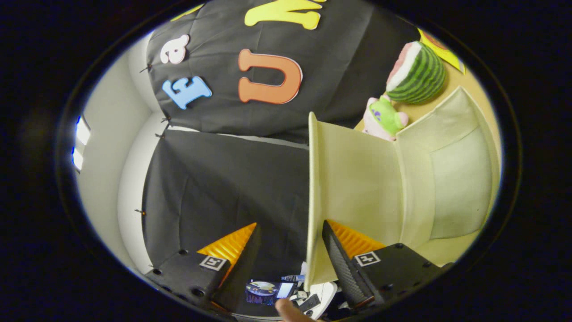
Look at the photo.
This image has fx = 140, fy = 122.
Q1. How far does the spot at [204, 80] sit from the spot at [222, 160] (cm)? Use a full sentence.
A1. distance from the spot at [222, 160] to the spot at [204, 80] is roughly 54.4 centimetres

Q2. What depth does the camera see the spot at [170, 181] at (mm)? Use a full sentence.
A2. Looking through the camera, the spot at [170, 181] is about 633 millimetres away.

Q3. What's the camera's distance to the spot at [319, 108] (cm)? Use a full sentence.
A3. The camera sees the spot at [319, 108] at a depth of 64.9 centimetres.

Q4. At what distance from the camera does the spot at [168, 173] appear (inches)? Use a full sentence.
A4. The depth of the spot at [168, 173] is 25.6 inches.

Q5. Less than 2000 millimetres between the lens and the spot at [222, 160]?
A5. yes

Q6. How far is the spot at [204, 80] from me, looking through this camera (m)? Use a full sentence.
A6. The range from the camera to the spot at [204, 80] is 0.510 metres.

